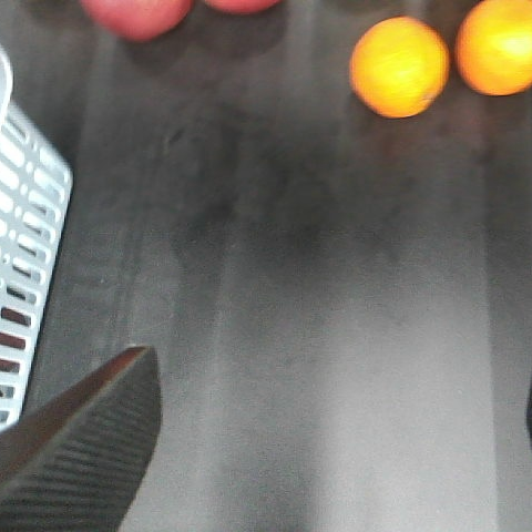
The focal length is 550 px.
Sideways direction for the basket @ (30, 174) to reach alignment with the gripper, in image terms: right.
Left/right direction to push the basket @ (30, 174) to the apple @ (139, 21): right.
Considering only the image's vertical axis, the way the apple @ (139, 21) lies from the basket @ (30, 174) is up.
